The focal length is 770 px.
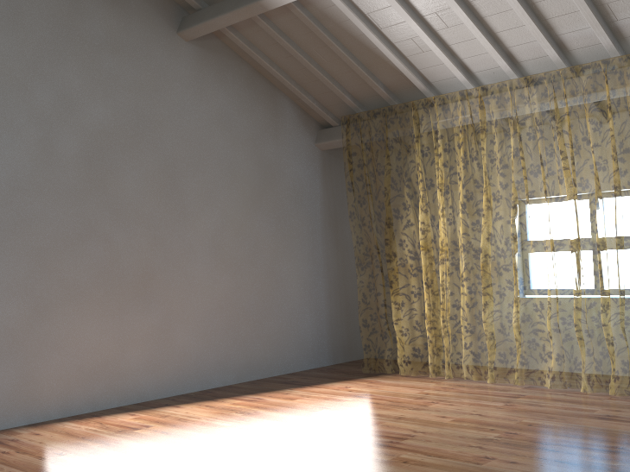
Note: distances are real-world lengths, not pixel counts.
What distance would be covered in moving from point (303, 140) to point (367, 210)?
10.4 metres

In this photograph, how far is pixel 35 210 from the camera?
19.1 feet

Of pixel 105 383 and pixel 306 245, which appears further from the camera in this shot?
pixel 306 245

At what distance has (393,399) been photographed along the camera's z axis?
6076 millimetres

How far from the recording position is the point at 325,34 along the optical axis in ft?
22.0

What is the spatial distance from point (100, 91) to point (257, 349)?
284 cm

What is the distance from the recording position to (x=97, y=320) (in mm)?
6154

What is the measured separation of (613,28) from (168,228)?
3937 millimetres

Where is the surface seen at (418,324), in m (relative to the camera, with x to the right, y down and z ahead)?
(2.29, 1.95, 17.10)

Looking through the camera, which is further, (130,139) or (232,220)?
(232,220)

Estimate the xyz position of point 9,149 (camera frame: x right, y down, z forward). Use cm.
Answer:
(-230, -65, 568)

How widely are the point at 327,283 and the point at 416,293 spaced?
9.15 meters

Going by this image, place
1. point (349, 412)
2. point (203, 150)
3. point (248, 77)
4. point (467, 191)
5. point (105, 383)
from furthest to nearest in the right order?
point (467, 191) > point (248, 77) > point (203, 150) > point (105, 383) > point (349, 412)

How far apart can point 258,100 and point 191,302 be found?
7.11ft

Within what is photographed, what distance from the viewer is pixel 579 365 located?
1387cm

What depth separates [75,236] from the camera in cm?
605

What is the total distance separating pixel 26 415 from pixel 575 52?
5.10 metres

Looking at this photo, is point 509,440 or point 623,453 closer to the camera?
point 623,453

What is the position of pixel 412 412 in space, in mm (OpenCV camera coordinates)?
(700, 1272, 5551)

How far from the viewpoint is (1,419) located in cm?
553

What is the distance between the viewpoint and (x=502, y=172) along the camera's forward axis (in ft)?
50.7

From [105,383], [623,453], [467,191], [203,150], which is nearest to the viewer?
[623,453]

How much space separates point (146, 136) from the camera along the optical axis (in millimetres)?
6604
